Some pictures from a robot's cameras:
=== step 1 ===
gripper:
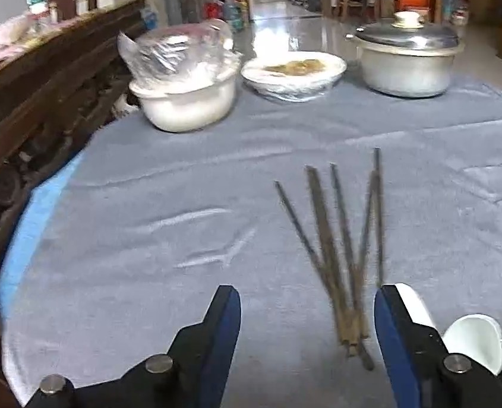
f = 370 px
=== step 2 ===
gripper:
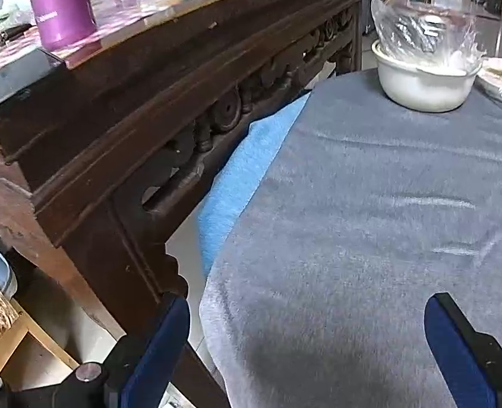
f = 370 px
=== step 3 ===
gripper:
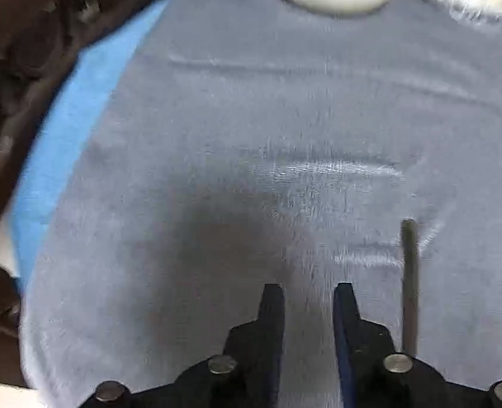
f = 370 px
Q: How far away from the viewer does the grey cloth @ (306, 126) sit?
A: 273 millimetres
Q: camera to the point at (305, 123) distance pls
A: 275 millimetres
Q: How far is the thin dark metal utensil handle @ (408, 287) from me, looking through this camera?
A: 208 millimetres
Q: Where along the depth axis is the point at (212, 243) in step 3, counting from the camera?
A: 227 millimetres
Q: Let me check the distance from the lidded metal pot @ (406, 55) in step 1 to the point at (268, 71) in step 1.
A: 283 millimetres
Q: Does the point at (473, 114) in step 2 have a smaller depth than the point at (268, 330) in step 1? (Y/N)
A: N
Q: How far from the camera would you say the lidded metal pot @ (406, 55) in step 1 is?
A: 518 millimetres
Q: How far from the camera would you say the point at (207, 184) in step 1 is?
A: 449 millimetres
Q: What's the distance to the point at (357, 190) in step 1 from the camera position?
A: 398 millimetres
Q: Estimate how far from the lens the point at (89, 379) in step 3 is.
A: 184 millimetres
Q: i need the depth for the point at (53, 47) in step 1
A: 511 millimetres
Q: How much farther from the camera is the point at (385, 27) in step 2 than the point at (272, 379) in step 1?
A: 224 millimetres
